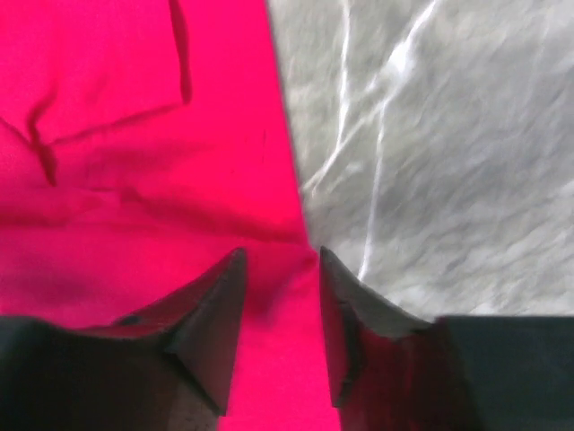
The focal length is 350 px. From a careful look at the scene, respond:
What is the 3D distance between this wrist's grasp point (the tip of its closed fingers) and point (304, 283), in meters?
0.049

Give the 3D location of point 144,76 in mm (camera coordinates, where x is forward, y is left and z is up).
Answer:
(177, 76, 69)

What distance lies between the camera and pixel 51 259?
0.644ft

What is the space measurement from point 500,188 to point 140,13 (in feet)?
0.648

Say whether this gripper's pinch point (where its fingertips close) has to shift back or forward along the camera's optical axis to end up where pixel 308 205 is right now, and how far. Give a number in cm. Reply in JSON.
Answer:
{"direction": "forward", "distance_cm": 4.1}

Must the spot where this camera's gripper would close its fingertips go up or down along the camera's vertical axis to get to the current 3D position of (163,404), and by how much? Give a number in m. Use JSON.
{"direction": "down", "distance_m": 0.017}

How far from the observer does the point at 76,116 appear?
0.185 metres

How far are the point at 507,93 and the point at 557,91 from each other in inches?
0.86

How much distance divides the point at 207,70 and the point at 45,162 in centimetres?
10.5

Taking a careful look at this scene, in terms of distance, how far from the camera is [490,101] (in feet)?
0.547

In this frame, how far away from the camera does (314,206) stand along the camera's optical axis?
0.624 feet

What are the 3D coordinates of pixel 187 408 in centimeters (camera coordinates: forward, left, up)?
(7.4, 2.2, -4.1)

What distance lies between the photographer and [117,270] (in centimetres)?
19.4

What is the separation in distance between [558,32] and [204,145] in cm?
17.3

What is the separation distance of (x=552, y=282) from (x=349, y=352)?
17.2 centimetres

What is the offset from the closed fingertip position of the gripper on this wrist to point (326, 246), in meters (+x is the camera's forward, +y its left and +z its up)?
(0.046, -0.023, 0.000)

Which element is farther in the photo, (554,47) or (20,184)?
(20,184)

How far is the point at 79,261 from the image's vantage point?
19.4cm

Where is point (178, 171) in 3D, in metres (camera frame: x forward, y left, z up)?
(0.187, 0.062, 0.023)

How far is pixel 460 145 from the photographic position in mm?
173

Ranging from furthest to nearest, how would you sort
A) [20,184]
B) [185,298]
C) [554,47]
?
[20,184] > [554,47] > [185,298]

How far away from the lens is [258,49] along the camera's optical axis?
0.561 ft

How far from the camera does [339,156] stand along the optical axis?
182 mm

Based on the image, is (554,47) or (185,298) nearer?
(185,298)

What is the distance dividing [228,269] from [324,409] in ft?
0.467

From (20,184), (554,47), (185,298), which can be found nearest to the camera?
(185,298)
